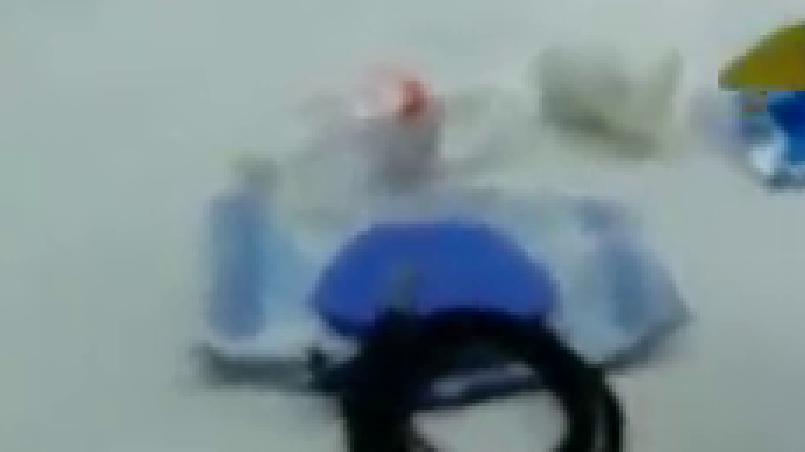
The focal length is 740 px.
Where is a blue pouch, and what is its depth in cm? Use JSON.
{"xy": [446, 278], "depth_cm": 34.3}
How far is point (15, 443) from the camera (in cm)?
27.5
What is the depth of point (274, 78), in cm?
52.1
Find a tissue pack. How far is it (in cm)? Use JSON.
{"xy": [803, 141], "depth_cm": 46.2}
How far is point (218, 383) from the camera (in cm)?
30.7
